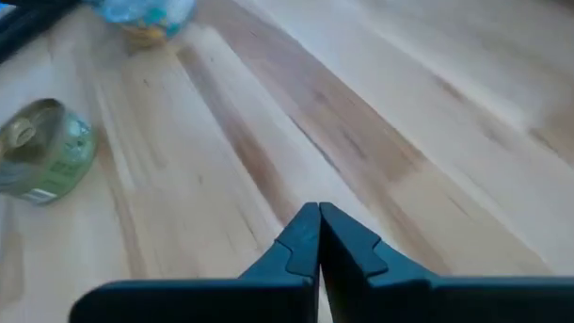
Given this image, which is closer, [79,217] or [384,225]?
[384,225]

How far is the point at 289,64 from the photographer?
0.23 meters

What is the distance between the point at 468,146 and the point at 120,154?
0.826ft

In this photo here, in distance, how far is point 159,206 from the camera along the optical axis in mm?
215

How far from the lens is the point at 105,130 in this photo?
10.80 inches

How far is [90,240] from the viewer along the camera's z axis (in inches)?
8.75

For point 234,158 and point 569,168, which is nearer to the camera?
point 569,168

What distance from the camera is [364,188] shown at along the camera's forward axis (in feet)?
0.56

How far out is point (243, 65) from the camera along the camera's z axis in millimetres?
252

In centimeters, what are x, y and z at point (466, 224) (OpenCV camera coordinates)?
(8.8, 3.1, 14.7)

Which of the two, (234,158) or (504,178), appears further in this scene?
(234,158)

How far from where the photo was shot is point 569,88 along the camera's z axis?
0.521 feet

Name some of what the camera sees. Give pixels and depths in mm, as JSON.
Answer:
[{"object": "gold-lidded tin", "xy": [38, 147], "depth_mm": 243}]

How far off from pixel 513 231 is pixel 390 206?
2.20 inches

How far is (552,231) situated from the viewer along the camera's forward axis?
0.440 ft

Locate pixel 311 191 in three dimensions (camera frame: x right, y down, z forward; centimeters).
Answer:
(1.5, 1.8, 18.2)

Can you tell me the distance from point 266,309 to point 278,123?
183 millimetres

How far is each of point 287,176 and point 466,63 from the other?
13.1 cm
